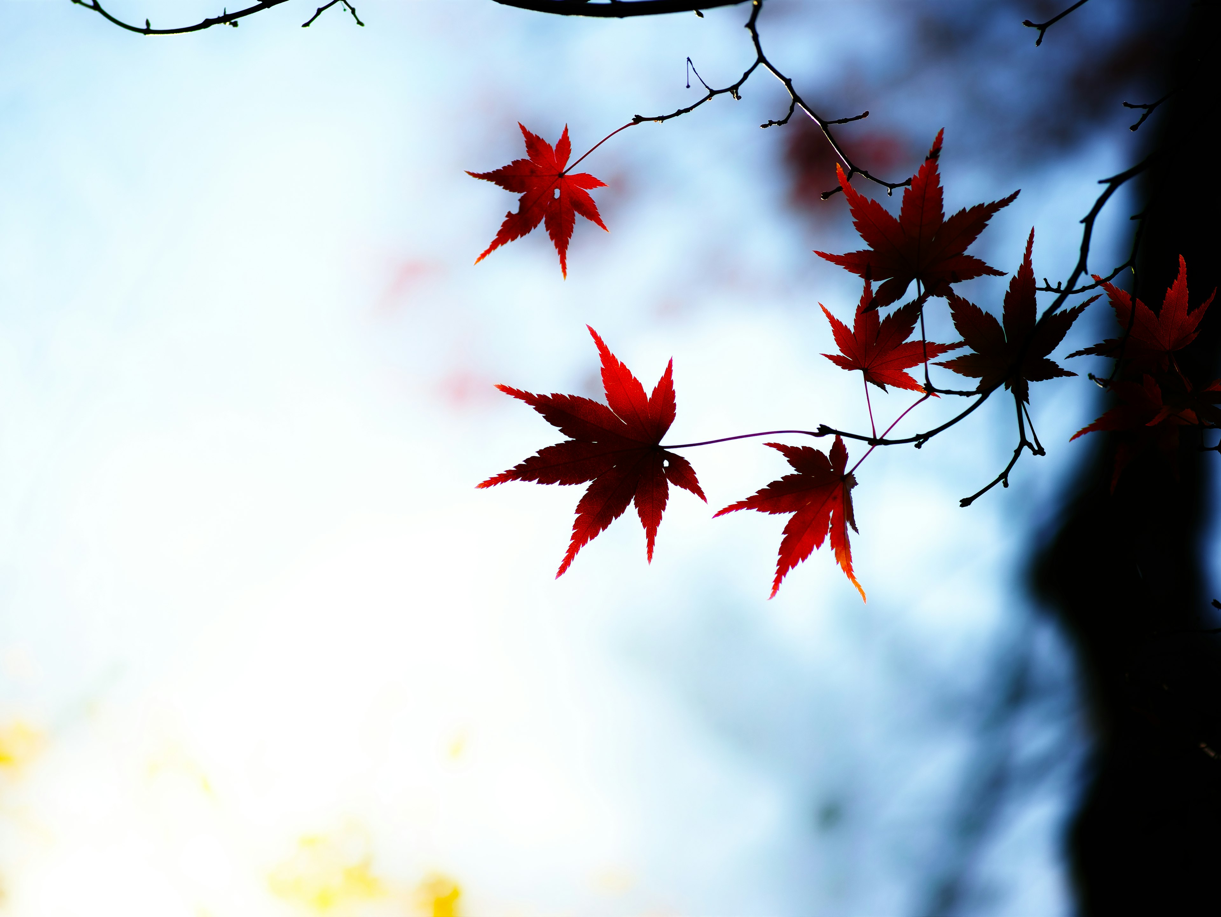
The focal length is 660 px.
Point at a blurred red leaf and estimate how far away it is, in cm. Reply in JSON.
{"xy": [1150, 325], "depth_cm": 18.2}
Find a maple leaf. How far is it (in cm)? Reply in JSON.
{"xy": [610, 452], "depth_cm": 17.8}
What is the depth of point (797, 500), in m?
0.175
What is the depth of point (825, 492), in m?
0.176
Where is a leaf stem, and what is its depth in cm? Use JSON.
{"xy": [739, 437], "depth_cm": 17.0}
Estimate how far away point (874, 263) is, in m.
0.171
